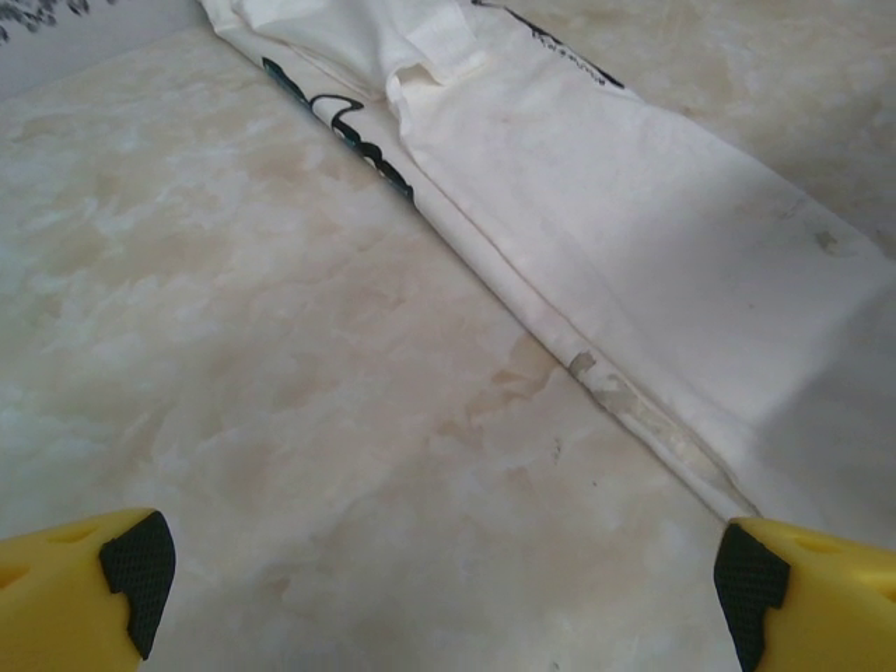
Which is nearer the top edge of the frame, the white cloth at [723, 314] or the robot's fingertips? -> the white cloth at [723, 314]
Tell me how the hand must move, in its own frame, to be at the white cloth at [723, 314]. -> right by 13.9 centimetres; down by 3.6 centimetres; forward by 18.2 centimetres
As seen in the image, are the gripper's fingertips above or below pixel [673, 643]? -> above
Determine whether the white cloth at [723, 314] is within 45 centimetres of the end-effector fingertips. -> yep
